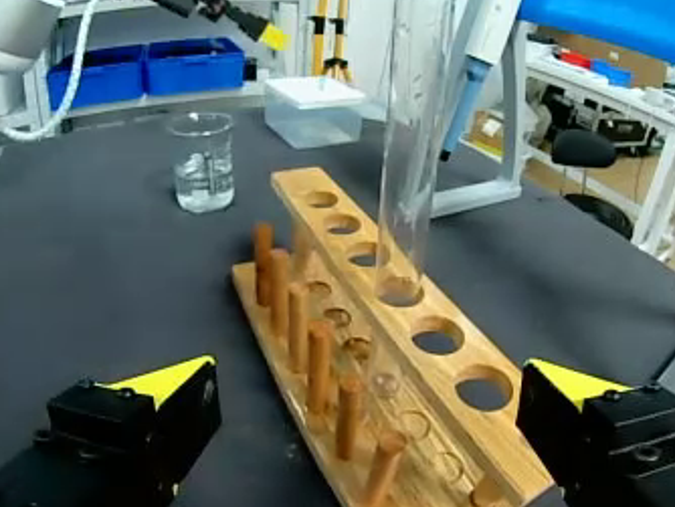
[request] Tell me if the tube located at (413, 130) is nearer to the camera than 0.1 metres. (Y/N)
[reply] N
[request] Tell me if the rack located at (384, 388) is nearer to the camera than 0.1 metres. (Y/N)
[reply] N
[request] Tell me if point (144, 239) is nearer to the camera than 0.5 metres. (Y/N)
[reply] Y
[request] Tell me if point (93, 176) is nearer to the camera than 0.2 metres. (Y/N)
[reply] N
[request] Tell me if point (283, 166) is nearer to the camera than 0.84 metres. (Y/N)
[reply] Y
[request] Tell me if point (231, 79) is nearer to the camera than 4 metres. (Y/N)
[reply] Y
